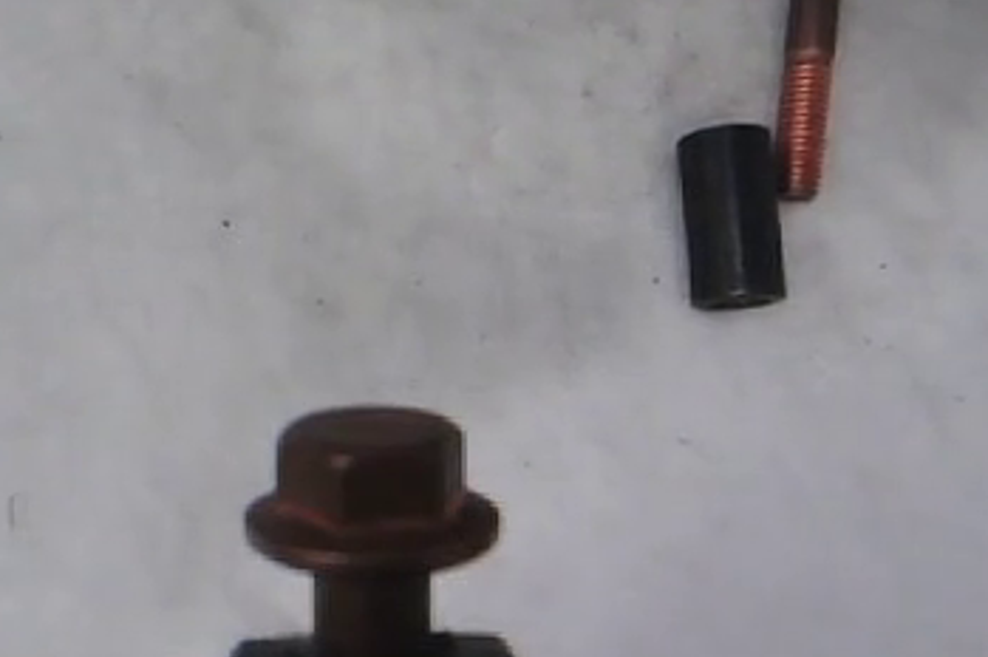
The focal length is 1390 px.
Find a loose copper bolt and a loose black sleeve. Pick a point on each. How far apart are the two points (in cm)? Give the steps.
Loose copper bolt: pixel (808, 41), depth ≈ 27.9 cm
Loose black sleeve: pixel (728, 216), depth ≈ 26.4 cm
Offset across the image ≈ 4.1 cm
Depth offset = 27.9 − 26.4 = 1.5 cm
Total distance = √(offset across the image² + depth offset²) = √(4.1² + 1.5²) = 4.4 cm
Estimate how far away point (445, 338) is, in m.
0.27
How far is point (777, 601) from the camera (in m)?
0.27
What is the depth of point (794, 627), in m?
0.27
